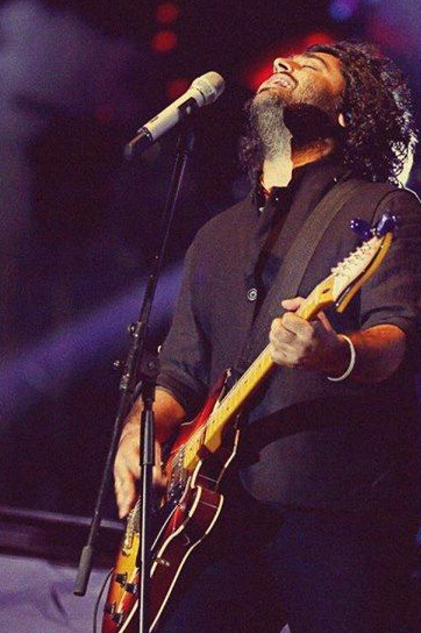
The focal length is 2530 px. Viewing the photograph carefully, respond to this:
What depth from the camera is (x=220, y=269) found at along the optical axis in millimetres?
5731

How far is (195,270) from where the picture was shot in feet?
19.3

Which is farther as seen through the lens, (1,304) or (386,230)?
(1,304)

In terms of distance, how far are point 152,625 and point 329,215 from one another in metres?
0.95

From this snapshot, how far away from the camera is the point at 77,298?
1290 cm

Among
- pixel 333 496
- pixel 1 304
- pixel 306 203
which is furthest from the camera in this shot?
pixel 1 304

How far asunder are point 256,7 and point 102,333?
6.09ft

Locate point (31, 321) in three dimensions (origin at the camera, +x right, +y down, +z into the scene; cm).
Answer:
(-90, 3, 1284)

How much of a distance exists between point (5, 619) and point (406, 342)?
443 centimetres

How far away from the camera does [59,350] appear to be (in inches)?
502

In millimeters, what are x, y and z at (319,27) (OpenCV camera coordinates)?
(558, -1484, 12991)

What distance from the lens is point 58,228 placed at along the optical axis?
42.5 ft

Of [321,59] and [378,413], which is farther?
[321,59]

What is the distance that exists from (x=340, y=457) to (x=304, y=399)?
17 centimetres

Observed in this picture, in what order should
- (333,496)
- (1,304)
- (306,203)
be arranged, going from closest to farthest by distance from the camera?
(333,496) < (306,203) < (1,304)

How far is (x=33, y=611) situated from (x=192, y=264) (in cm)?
346

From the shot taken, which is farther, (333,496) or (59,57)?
(59,57)

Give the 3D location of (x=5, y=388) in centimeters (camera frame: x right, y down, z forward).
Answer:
(-102, 35, 1259)

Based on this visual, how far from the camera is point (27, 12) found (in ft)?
42.4

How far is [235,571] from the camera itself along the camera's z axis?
5.02m

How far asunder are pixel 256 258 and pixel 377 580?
3.65 feet

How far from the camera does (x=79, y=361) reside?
1276 cm

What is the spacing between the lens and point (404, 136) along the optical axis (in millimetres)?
5966
